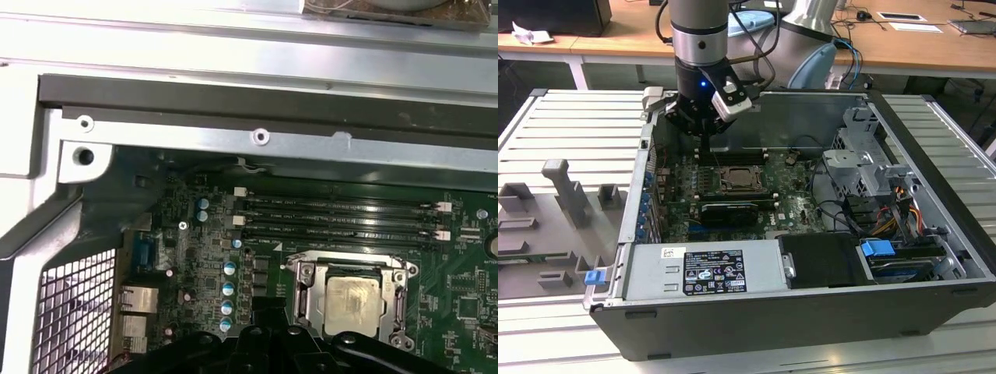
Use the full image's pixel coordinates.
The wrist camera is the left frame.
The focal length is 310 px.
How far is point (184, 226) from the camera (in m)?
0.23
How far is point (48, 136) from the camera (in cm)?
8.8
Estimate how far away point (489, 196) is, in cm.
23.6
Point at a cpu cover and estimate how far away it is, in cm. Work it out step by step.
Location: (309, 290)
Edges: (294, 295), (405, 303)
Size in pixels = √((405 - 294)² + (303 - 295)²) = 111 px
Actual size ≈ 8.2 cm
Distance = focal length · actual size / size in pixels = 310 · 8.2 / 111 = 22.9 cm
